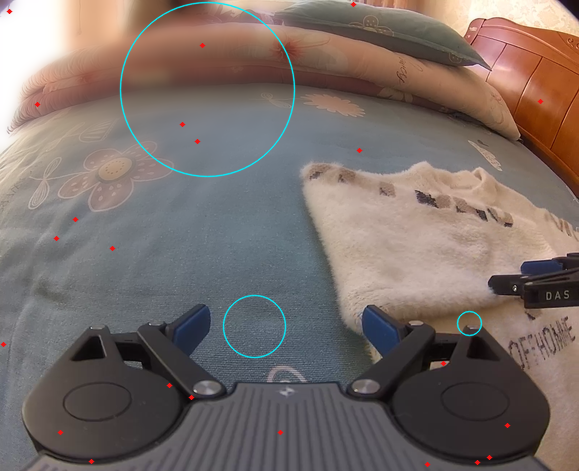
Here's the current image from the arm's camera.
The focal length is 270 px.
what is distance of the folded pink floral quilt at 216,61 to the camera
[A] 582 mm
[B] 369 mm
A
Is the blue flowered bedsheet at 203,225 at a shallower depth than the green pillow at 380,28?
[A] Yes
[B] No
A
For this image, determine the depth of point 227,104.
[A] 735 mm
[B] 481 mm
B
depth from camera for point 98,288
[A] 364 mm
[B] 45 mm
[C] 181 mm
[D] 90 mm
C
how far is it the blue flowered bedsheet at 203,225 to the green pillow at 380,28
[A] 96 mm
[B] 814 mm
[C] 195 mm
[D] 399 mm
B
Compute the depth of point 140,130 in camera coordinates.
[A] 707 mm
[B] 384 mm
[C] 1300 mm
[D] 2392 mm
B
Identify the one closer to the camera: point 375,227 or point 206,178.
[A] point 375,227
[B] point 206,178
A
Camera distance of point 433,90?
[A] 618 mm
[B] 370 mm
A
